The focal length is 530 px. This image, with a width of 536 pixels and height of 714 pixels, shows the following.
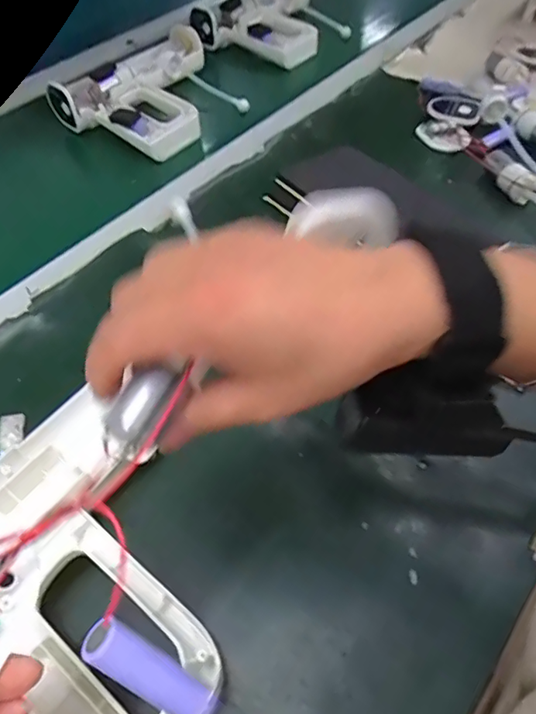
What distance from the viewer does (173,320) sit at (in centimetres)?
17.8

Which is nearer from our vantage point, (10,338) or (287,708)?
(287,708)

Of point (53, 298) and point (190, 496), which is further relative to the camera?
point (53, 298)

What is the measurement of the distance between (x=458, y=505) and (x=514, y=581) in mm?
50

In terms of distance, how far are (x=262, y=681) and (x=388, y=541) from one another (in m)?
0.102

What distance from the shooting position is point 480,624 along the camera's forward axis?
28.3 cm

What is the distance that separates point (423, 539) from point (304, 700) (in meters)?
0.109

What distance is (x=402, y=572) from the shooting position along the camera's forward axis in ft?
1.001

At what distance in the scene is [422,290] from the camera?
18.7 cm

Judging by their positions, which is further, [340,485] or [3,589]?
[340,485]

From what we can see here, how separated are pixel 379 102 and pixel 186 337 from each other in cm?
56.8

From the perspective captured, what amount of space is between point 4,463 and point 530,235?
18.35 inches

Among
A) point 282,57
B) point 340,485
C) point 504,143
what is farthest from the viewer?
point 282,57

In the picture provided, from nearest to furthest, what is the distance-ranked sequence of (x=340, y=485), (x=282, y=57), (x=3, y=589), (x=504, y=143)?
(x=3, y=589) < (x=340, y=485) < (x=504, y=143) < (x=282, y=57)

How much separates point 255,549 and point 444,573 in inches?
4.29

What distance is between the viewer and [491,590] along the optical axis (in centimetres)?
29.4

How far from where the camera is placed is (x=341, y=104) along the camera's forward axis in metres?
0.640

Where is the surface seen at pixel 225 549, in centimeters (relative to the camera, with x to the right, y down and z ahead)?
(-2.5, 11.4, 31.7)

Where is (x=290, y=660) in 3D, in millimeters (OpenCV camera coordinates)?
(12, 159, 279)

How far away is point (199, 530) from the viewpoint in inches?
12.72

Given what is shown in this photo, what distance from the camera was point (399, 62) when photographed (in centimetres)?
69.5

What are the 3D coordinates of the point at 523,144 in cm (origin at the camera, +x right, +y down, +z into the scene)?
(26.7, -22.2, 55.7)

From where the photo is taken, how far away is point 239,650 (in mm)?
282
